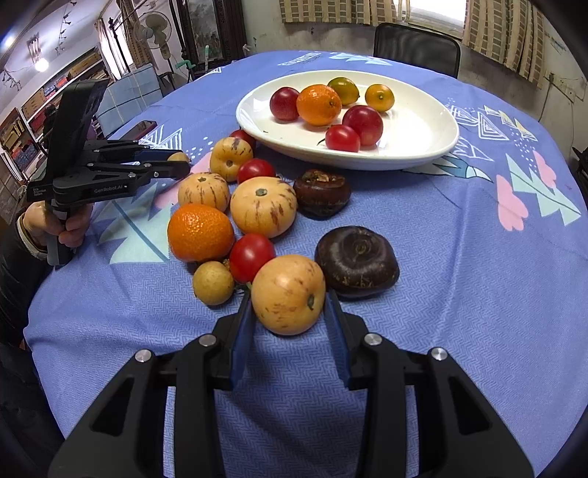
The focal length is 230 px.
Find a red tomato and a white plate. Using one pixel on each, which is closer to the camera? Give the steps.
Red tomato: at (254, 249), depth: about 12.7 cm
White plate: at (421, 130), depth: about 21.0 cm
Depths: 12.7 < 21.0
Answer: red tomato
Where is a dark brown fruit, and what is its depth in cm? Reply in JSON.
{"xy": [356, 259], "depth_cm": 11.8}
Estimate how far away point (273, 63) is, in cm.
45.6
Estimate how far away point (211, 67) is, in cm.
126.7
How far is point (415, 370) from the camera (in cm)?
6.1
